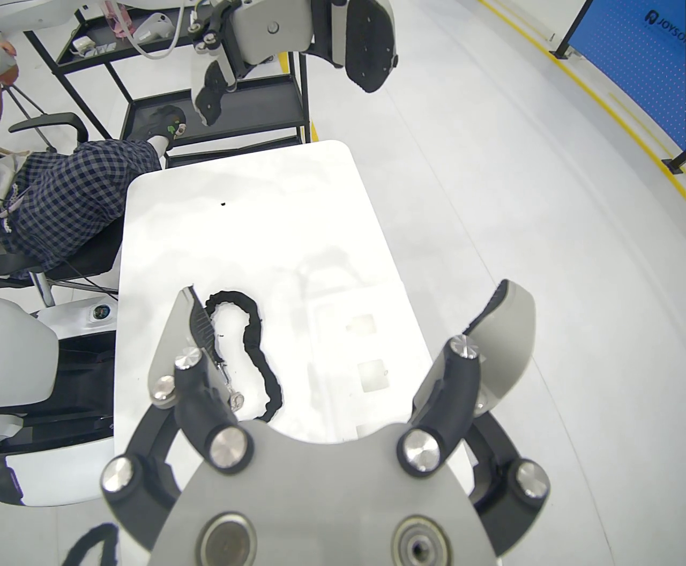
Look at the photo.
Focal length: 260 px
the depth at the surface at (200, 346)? 9.2 cm
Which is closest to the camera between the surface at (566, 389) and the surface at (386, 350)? the surface at (386, 350)
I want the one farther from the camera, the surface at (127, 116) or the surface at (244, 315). the surface at (127, 116)
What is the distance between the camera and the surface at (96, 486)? 60.4 cm
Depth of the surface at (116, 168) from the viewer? 61.2 cm
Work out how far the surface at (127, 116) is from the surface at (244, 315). 116.1 cm
